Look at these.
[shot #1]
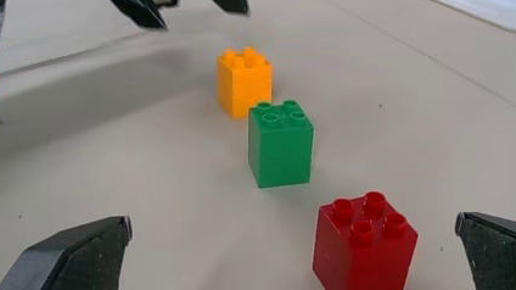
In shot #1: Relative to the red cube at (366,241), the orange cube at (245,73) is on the left in the image.
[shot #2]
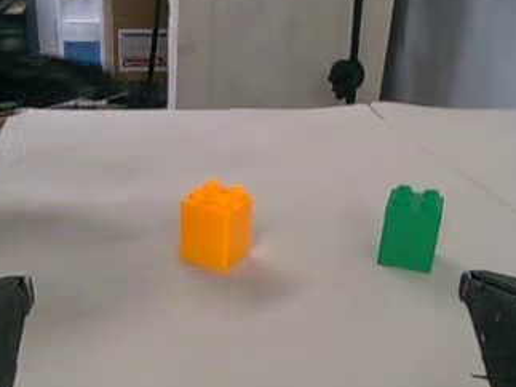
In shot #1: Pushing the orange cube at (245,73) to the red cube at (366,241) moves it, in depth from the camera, closer
